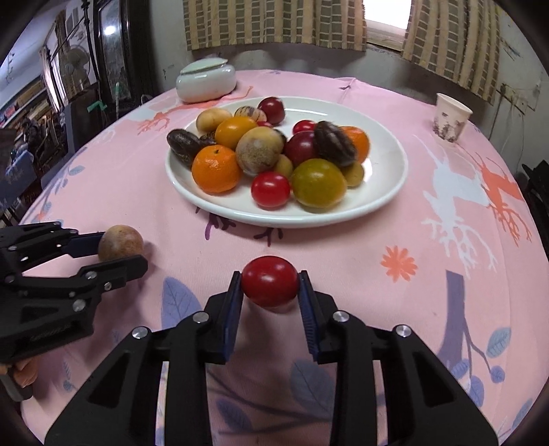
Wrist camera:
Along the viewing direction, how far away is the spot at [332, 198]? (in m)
0.151
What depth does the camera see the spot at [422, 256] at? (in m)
0.144
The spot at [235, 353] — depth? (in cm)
11.2
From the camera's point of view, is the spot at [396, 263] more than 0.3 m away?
no
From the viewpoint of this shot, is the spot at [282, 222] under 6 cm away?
no
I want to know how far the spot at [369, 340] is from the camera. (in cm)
6.1
